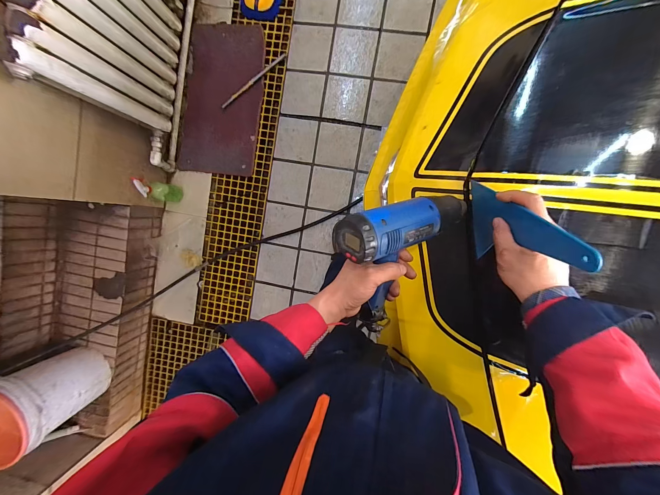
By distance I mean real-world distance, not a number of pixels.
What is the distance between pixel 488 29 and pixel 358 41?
1000mm

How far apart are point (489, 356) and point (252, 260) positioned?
122.4 cm

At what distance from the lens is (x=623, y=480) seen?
0.811 ft

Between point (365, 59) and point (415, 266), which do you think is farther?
point (365, 59)

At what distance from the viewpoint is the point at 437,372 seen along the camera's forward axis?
600 millimetres

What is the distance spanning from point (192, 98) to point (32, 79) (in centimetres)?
68.8

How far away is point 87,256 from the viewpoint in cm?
139.4

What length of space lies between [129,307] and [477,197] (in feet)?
5.720

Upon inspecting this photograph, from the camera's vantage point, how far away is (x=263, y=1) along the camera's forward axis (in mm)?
1333

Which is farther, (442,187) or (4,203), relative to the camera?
(4,203)

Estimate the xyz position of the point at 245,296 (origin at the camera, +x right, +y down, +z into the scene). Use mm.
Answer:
(-469, 269, 1534)

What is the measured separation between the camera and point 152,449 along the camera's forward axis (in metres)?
0.252

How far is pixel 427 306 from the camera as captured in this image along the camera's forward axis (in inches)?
23.63

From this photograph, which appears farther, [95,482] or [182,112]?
[182,112]

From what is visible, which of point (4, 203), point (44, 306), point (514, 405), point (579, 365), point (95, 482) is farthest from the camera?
point (44, 306)

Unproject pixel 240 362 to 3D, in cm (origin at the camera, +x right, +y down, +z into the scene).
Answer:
(-11.4, 14.7, 35.2)

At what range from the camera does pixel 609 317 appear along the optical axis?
1.018ft

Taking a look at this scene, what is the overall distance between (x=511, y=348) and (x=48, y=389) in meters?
1.725

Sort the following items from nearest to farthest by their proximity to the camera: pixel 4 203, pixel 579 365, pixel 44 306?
pixel 579 365, pixel 4 203, pixel 44 306

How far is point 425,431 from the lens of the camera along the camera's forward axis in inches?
10.14

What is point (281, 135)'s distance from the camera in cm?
140.7

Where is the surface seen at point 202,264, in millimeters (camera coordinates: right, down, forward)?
(-709, 94, 1540)

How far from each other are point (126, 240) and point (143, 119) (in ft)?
1.851
